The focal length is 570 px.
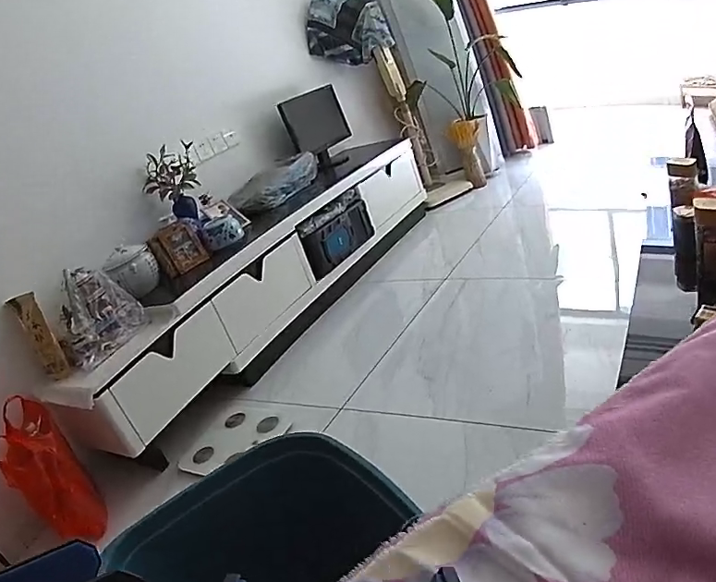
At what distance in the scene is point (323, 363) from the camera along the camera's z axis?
181.6cm

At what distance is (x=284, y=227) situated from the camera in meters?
1.998

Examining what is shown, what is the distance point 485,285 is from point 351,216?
24.52 inches

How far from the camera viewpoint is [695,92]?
11.597ft

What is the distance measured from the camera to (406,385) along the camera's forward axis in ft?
5.126

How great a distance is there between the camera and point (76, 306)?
1.540 m

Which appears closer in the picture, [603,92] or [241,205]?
[241,205]

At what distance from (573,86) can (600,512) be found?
4621mm

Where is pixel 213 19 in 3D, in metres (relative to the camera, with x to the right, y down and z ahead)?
(-0.589, -1.221, 2.232)

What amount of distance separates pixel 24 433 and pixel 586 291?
1.739 m

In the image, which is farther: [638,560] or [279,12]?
[279,12]

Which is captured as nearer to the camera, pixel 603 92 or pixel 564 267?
pixel 564 267

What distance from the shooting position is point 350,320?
2.041 meters

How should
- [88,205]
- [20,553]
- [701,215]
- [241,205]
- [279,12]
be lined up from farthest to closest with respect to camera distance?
1. [279,12]
2. [241,205]
3. [88,205]
4. [20,553]
5. [701,215]

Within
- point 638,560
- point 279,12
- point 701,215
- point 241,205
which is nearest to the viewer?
point 638,560

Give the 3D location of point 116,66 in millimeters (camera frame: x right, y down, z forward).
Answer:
(-838, -870, 1839)

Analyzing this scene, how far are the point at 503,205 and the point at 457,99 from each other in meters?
0.776

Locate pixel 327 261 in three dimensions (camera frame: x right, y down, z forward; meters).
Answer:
(-0.113, -0.111, 2.149)

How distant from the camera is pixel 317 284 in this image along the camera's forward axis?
2098mm

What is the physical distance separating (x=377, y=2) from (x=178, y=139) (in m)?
1.415

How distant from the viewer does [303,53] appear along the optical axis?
8.844ft

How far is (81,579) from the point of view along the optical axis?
144 mm

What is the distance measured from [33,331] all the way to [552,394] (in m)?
1.430
